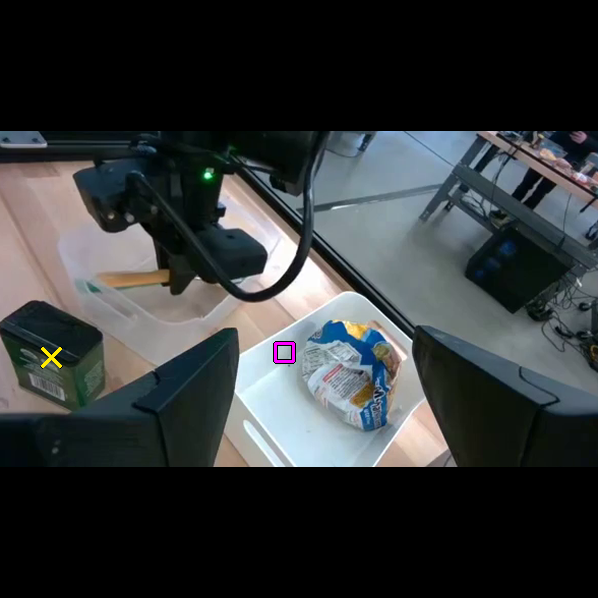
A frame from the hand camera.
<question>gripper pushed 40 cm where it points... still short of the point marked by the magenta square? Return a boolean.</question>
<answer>false</answer>
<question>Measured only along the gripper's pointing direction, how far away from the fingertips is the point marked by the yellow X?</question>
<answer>approx. 9.4 cm</answer>
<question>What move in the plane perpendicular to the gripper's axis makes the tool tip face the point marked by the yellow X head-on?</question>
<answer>left 18.0 cm and down 6.5 cm</answer>
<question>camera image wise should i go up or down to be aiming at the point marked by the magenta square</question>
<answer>down</answer>
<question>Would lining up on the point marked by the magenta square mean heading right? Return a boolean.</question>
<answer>false</answer>
